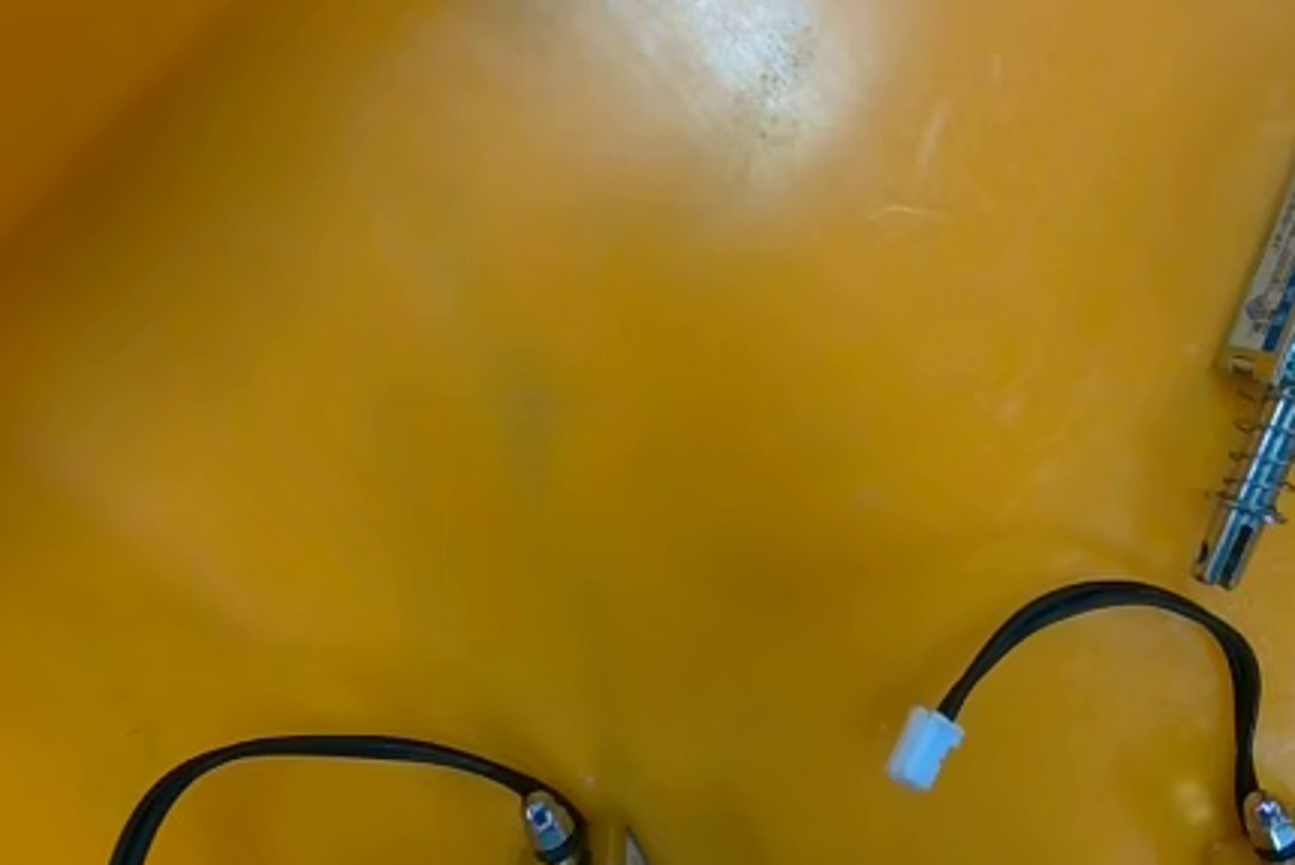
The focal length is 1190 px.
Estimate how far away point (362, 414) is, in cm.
14.0
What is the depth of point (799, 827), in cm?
15.9
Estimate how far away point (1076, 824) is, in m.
0.16
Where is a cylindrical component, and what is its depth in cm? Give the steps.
Pixel: (1248, 501)
Opposite edges: (1219, 585), (1292, 393)
Span in pixels = √((1292 - 1219)² + (585 - 393)²) = 205 px
True span ≈ 2.3 cm
Distance = focal length · true span / span in pixels = 1190 · 2.3 / 205 = 13.4 cm
